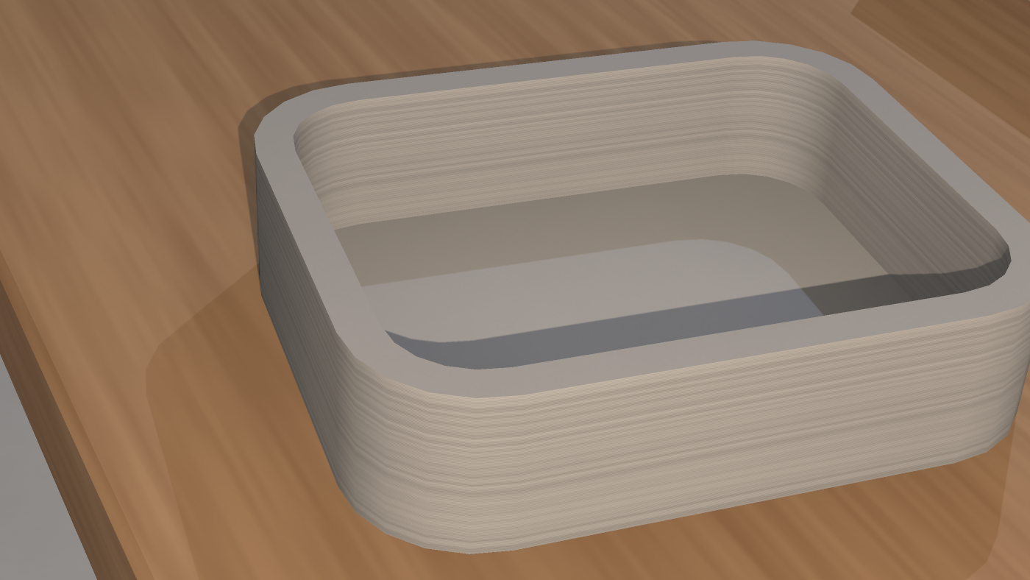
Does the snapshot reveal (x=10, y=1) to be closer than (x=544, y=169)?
No

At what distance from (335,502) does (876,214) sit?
0.128 metres

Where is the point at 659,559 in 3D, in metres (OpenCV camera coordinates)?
(0.023, 0.043, 0.282)

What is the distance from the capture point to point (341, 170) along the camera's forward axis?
1.140 ft

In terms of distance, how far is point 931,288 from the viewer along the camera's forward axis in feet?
1.101

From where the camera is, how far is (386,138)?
1.140 ft

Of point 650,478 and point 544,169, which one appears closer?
point 650,478

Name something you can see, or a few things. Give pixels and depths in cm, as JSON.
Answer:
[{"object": "tray", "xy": [628, 257], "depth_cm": 35.1}]

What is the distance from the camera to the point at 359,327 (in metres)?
0.278

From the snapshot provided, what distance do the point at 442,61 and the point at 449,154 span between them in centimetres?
7.6

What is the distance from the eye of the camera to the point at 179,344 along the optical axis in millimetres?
324

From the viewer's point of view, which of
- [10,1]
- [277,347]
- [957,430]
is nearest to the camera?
[957,430]

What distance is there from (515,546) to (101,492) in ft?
0.227

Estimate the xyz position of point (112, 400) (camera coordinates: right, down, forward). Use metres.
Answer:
(-0.070, 0.019, 0.309)

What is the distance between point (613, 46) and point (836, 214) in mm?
93

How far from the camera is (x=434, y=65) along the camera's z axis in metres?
0.424

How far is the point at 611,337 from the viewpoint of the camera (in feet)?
1.075

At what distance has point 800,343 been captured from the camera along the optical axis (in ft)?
0.919
